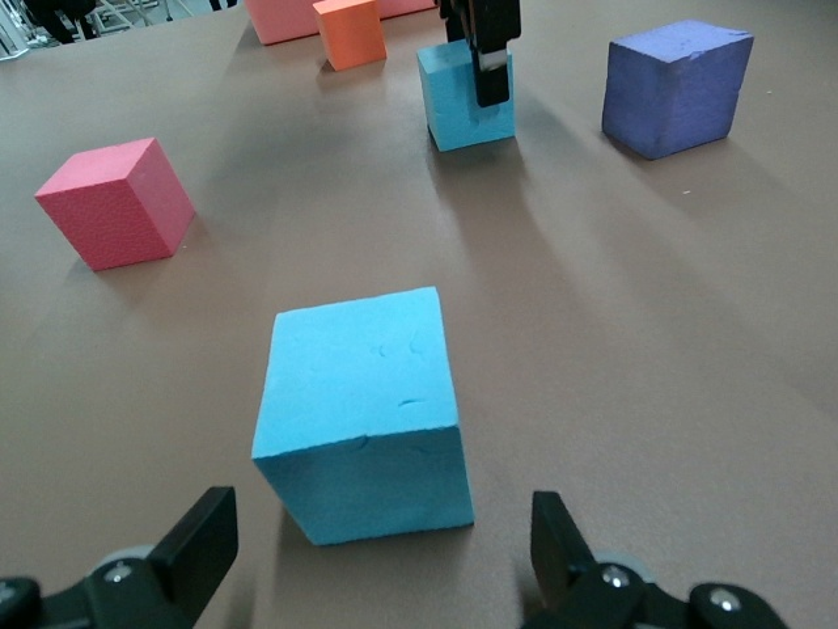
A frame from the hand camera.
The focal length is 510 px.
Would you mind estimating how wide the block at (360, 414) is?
0.059 m.
